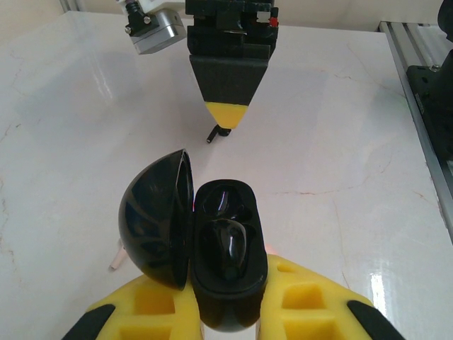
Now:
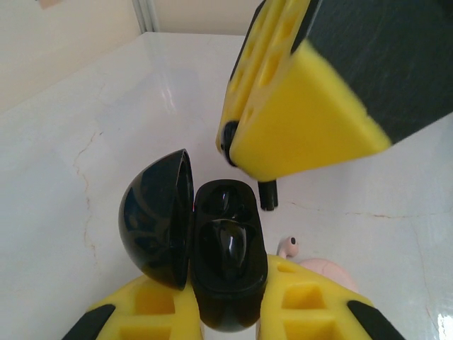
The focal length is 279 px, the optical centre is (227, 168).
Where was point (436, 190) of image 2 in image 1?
[354, 166]
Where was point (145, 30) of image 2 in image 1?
[68, 8]
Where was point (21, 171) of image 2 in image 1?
out of view
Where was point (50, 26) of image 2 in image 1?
out of view
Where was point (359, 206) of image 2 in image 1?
[287, 186]
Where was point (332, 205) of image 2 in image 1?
[262, 187]
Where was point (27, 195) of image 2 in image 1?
out of view
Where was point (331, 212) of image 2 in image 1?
[262, 193]
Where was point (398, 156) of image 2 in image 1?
[323, 136]
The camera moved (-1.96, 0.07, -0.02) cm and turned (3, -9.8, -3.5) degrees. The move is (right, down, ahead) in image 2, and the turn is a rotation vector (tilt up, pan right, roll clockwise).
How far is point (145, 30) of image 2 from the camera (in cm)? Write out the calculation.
Match in image 1: (68, 8)
Lens distortion: small
Corrected for the turn = (68, 8) rotated by (-3, 9.8, 3.5) degrees = (138, 30)
Parallax in x = 138 − 145 = -7 px, too small to triangulate
Estimated depth ≈ 76.5 cm
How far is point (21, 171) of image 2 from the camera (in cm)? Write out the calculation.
Match in image 1: out of view, so can't triangulate
Estimated depth ≈ 34.2 cm
